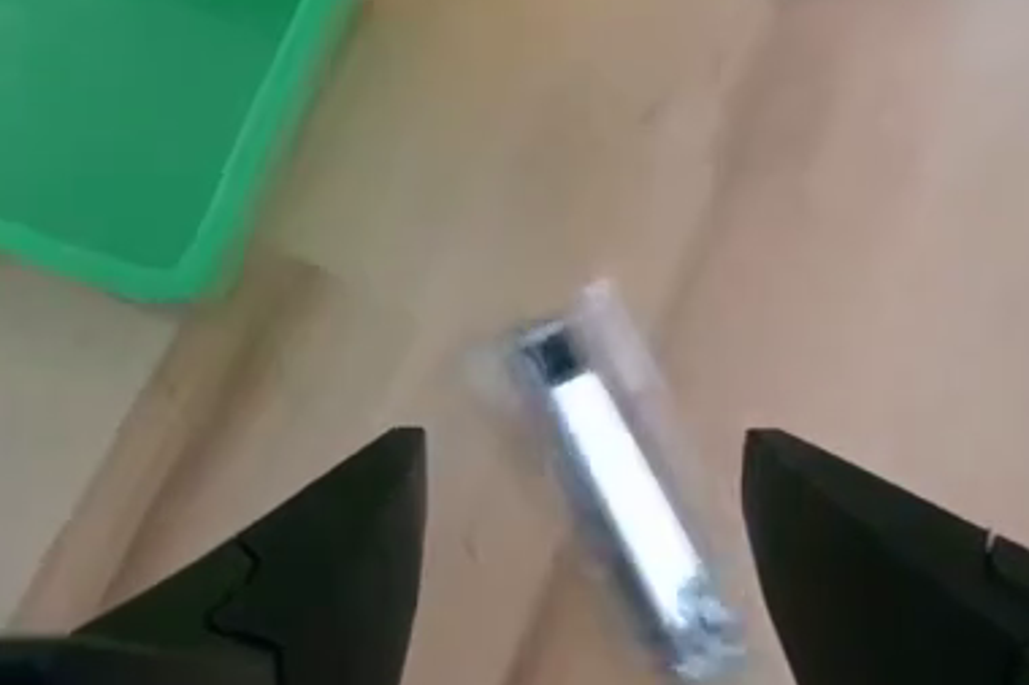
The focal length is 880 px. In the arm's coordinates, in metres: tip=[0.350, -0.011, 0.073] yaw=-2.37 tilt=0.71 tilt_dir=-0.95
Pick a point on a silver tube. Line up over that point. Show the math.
Silver tube: pixel (618, 502)
Where the gripper would land: (514, 539)
Error right in the image ≈ 0.020 m
Error up in the image ≈ 0.007 m
Image right, in the arm's axes = (cos(yaw), sin(yaw)) = (cos(-2.37), sin(-2.37)) = (-0.717, -0.697)
Image up, in the arm's axes = (-sin(yaw), cos(yaw)) = (0.697, -0.717)
Move = error right × image right + error up × image up = 0.020 × (-0.717, -0.697) + 0.007 × (0.697, -0.717) = (-0.009, -0.019) m
Target = tip + move = (0.350, -0.011) + (-0.009, -0.019) = (0.341, -0.030) m
Length of the move = √((-0.009)² + (-0.019)²) = 0.021 m
Lined up to begin with (within 0.02 m)? 0.021 ≥ 0.02, so no
